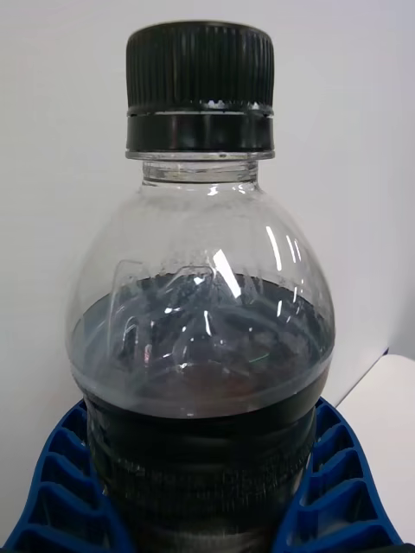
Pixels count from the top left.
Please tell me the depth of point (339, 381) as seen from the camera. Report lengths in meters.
The camera is 0.532 m from point (339, 381).
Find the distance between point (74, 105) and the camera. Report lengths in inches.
The depth is 6.0 in.
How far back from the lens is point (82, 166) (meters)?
Somewhere near 0.163 m.
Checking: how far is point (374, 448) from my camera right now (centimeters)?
It's 50.5 cm away.
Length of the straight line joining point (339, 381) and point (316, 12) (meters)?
It comes to 0.475 m.
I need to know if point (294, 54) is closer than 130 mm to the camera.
no
